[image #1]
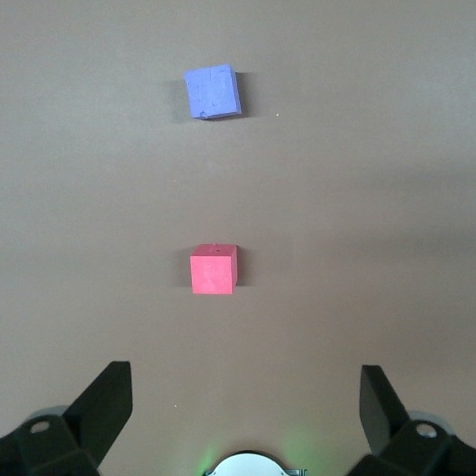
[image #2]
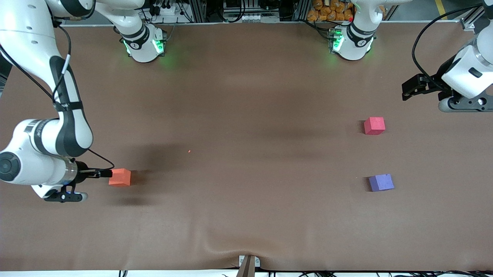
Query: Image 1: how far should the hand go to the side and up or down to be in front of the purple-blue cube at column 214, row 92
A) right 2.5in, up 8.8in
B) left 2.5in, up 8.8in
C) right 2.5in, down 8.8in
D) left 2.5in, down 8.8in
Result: B
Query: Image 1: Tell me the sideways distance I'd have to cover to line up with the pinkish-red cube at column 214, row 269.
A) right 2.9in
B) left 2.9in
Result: B
